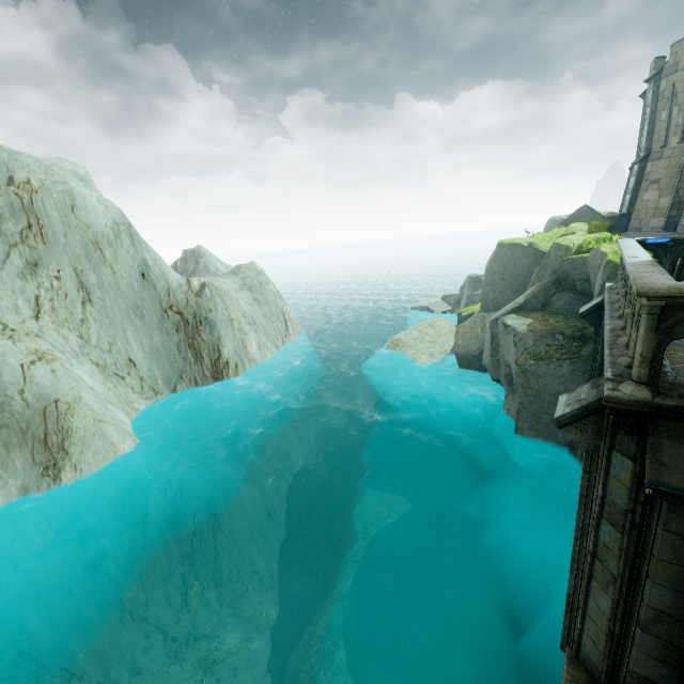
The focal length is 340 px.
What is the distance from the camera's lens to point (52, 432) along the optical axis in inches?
516

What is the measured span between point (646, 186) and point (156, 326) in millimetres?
34189

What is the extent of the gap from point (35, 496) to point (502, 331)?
739 inches

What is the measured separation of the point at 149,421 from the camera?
60.3 ft

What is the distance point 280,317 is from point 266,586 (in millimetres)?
18123

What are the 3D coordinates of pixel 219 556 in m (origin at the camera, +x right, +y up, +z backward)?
(-5.80, -10.16, -16.22)

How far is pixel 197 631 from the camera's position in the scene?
14.2 m

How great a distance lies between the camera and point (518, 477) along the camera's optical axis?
1423cm

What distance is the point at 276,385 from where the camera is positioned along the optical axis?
24.6 metres

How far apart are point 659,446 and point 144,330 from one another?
71.3 feet

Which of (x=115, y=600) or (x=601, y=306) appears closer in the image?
(x=601, y=306)

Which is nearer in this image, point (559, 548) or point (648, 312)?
point (648, 312)

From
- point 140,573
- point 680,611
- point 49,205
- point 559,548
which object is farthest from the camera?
point 49,205

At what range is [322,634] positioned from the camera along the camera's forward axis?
11016 millimetres

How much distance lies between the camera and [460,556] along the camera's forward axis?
12609 millimetres

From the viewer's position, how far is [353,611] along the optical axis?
11094 millimetres

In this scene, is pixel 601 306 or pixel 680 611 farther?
pixel 601 306

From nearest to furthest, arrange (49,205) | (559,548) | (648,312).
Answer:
(648,312), (559,548), (49,205)

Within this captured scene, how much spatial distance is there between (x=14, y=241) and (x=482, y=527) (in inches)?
961

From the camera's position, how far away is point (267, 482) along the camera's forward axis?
20.0 metres

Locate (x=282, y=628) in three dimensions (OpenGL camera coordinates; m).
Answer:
(-2.66, -12.86, -15.33)

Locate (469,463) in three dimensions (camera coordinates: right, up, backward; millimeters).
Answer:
(6687, -6351, -17906)

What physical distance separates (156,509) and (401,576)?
10.5 meters
